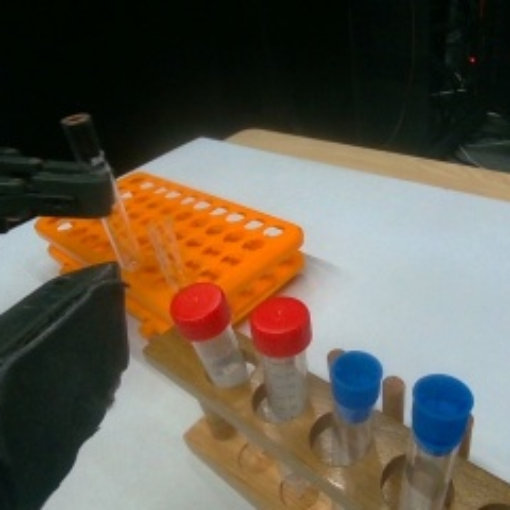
Is the blue-capped tube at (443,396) down or up from the orange rack at (226,245), going by the image?
down

Taking the orange rack at (226,245) as the reference, is the blue-capped tube farther or closer from the camera's point of view?
closer

Looking at the orange rack at (226,245), would the red cap at (279,317) have to come closer to the camera or go farther from it to end up there?
farther

Which side of the red cap at (279,317) is the blue-capped tube on in the image, left or right?
right

In terms of the image's left and right, which way does the orange rack at (226,245) go to reach the blue-capped tube?
right

